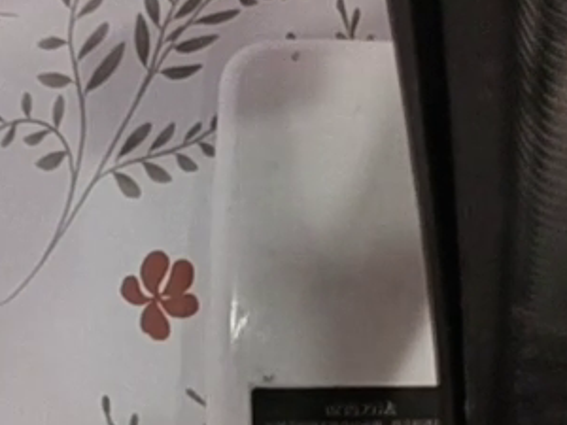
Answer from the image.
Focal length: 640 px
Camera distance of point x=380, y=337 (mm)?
Its depth is about 108 mm.
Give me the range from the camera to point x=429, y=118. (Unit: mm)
Looks like 56 mm.
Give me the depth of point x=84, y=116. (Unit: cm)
About 13.9 cm.
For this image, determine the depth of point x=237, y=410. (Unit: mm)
Approximately 107 mm.
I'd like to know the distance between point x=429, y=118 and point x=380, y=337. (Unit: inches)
Roughly 2.4 in.
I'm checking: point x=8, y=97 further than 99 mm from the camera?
yes
